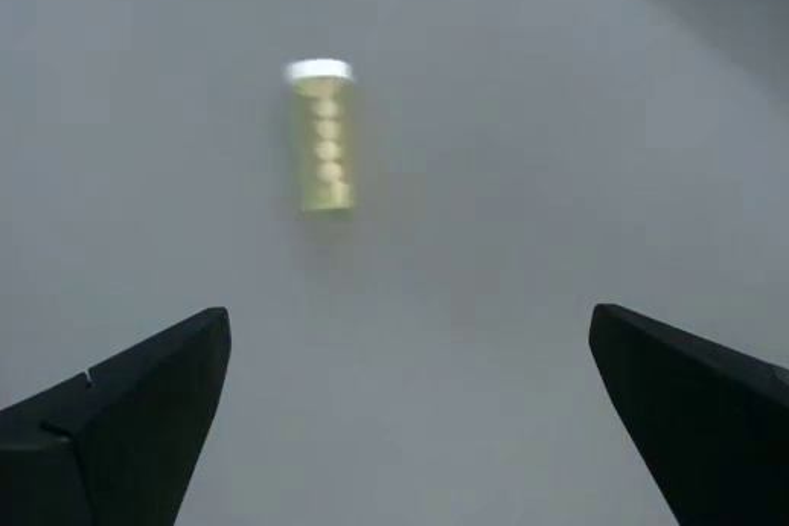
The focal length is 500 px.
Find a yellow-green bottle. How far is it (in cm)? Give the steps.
Pixel: (322, 137)
Edge pixels: (319, 60), (321, 211)
Apparent size = sqrt((321 - 319)**2 + (211 - 60)**2) = 151 px
Real size ~ 6.6 cm
Distance = focal length * real size / apparent size = 500 * 6.6 / 151 = 21.9 cm
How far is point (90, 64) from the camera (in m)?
0.239
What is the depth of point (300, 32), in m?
0.227
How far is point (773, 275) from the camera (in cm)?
21.3
